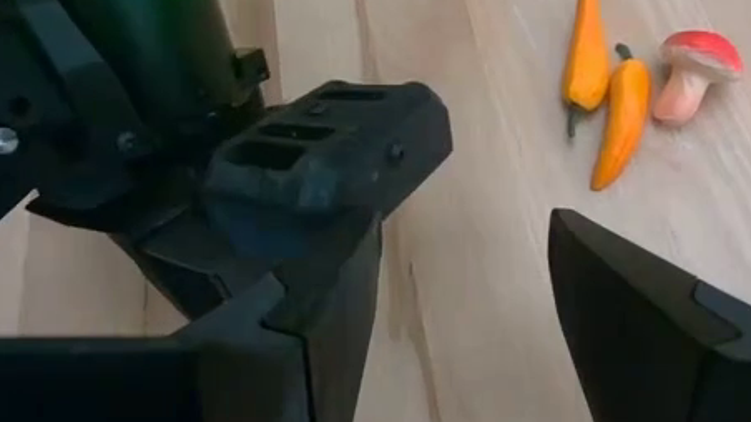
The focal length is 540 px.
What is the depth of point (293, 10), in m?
0.271
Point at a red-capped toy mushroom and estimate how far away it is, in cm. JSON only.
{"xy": [701, 55], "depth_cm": 18.9}
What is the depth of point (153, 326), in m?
0.228
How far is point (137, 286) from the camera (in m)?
0.237
